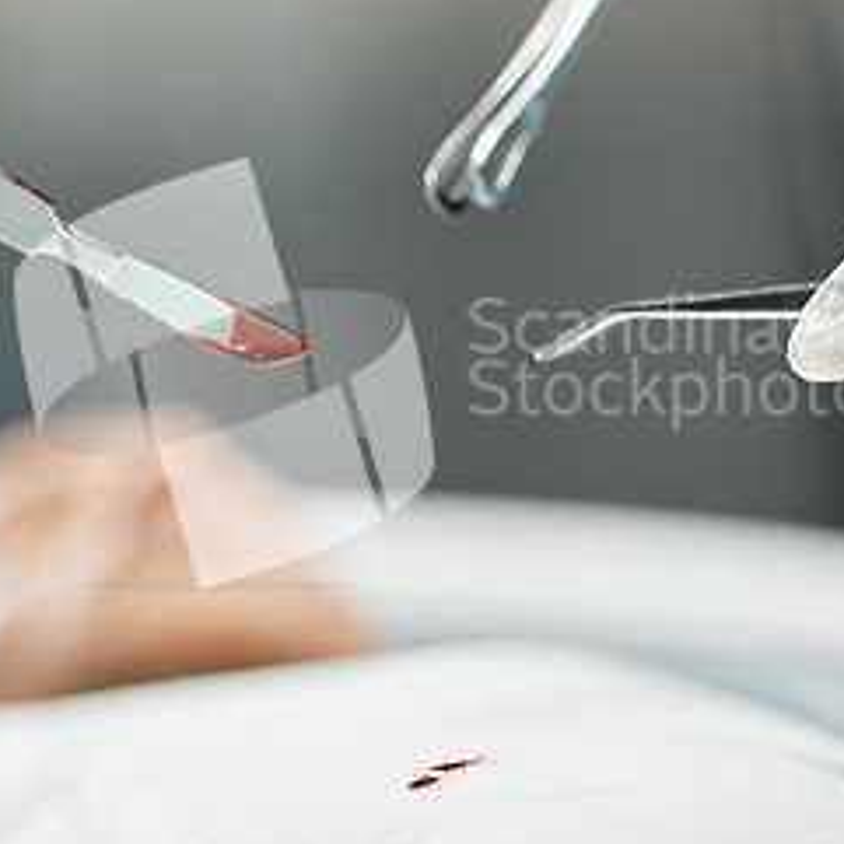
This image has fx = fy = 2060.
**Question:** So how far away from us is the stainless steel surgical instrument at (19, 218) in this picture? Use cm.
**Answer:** 37.0 centimeters

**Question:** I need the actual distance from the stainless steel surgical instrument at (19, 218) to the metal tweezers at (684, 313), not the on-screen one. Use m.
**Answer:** 0.125 meters

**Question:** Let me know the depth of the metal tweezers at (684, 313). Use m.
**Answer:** 0.390 meters

